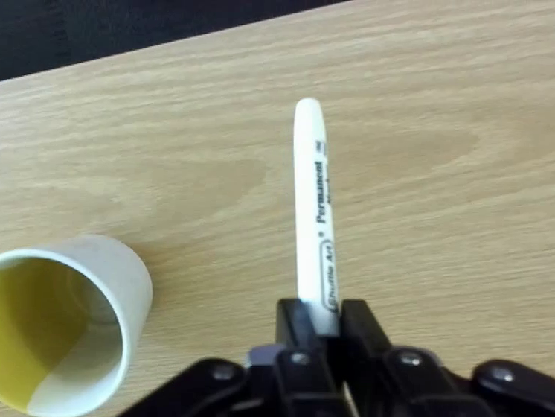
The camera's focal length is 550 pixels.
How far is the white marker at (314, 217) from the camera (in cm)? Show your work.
Real size: about 1.2 cm
Opposite edges: (295, 219), (332, 216)
Size in pixels = sqrt((332 - 295)^2 + (219 - 216)^2) = 37 px
Depth = focal length * real size / size in pixels = 550 * 1.2 / 37 = 17.8 cm
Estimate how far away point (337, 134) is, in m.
0.336
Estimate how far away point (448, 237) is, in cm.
34.4
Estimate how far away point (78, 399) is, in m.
0.311
